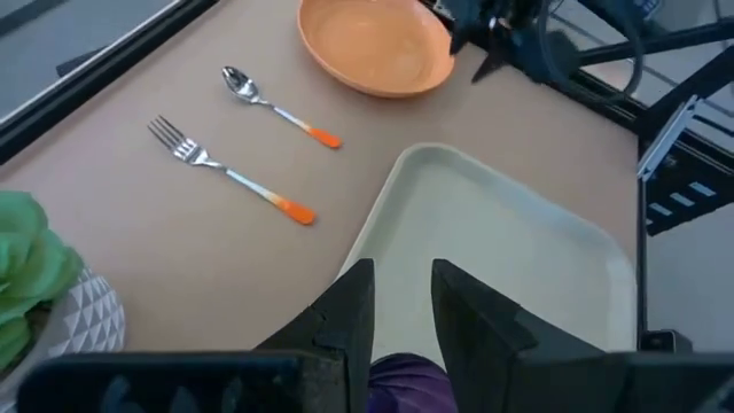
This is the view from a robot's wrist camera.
The lateral correction needed for the fork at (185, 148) is to the left.
The axial distance from the jaws to the fork is 13.4 inches.
